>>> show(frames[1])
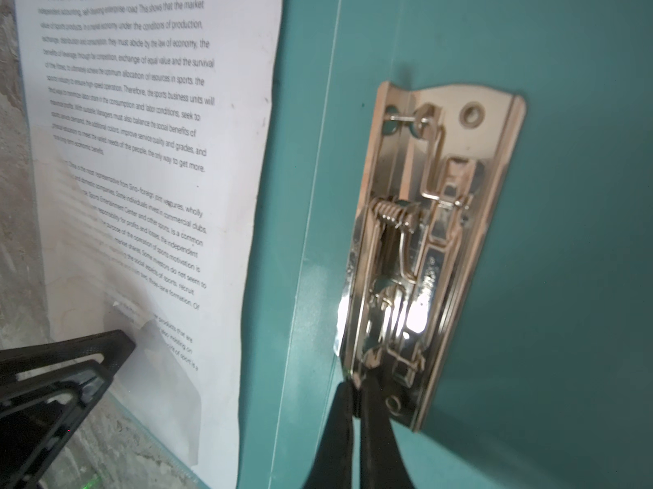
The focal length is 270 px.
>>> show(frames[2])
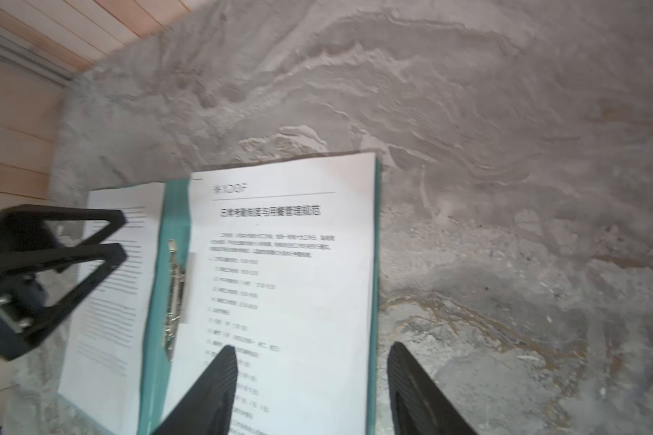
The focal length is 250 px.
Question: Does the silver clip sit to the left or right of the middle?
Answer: left

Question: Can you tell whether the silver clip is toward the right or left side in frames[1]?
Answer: right

